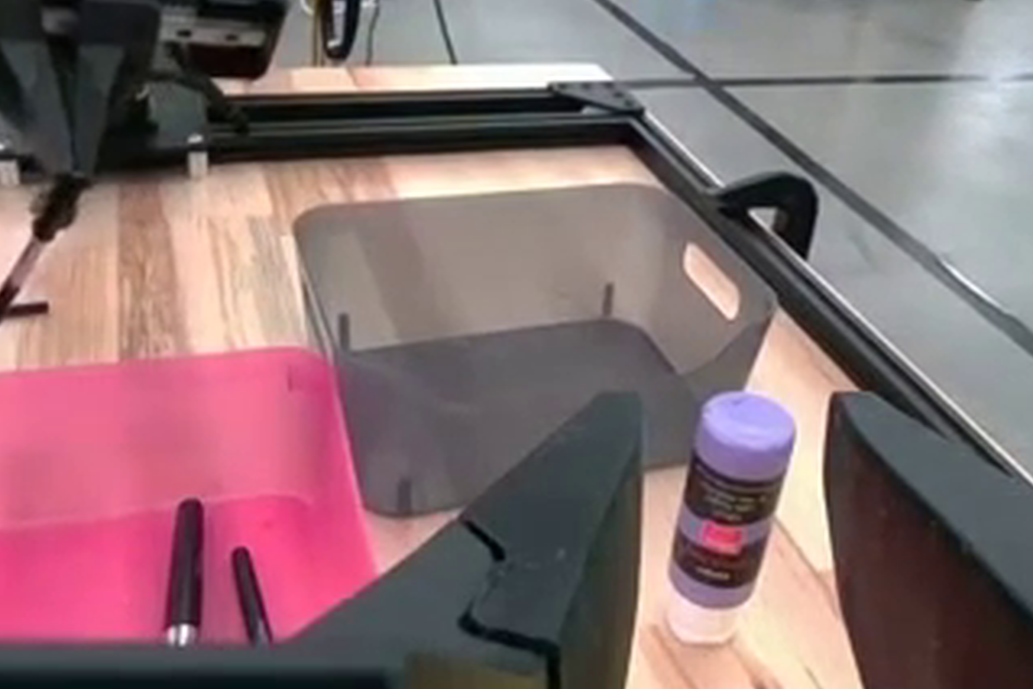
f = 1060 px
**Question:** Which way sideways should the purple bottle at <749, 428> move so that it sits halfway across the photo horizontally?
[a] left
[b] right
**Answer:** a

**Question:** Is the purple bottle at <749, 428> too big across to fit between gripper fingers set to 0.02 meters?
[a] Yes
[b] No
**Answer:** a

